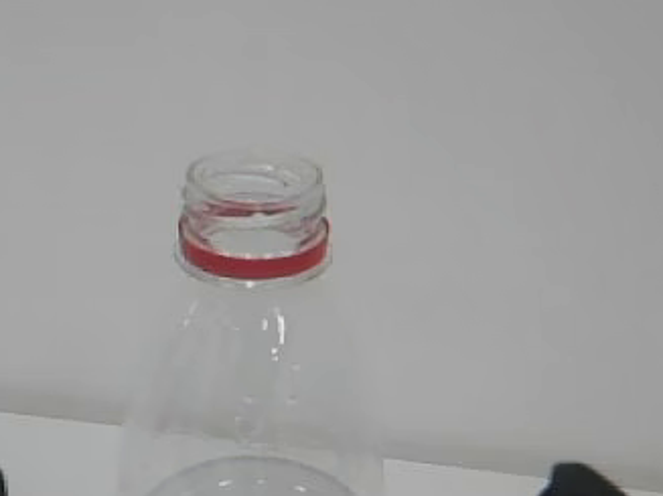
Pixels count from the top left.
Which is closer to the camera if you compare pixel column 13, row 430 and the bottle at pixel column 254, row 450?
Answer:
the bottle at pixel column 254, row 450
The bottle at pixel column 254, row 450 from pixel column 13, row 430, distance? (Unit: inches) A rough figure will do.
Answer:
12 inches
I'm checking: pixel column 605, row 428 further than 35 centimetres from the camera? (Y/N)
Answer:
Y
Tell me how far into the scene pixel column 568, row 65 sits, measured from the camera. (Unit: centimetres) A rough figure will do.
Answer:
40 centimetres
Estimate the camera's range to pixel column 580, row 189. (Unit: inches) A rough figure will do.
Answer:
17 inches
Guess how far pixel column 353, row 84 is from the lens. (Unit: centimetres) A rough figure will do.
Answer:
41 centimetres
